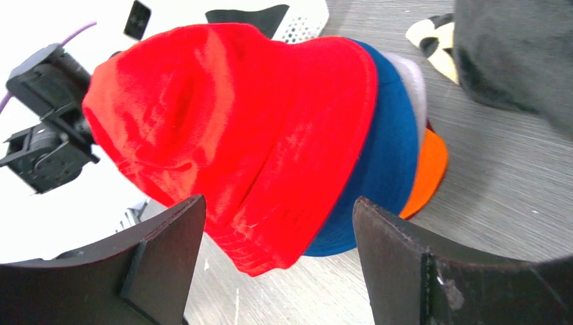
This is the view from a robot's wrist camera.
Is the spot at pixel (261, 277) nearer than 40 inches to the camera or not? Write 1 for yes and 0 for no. 1
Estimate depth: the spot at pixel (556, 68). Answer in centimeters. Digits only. 19.9
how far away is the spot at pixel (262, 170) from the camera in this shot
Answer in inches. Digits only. 6.7
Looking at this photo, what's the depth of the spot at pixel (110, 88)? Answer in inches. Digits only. 7.2
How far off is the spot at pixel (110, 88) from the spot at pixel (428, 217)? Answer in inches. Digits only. 12.9
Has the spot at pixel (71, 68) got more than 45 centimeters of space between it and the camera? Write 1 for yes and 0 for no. 0
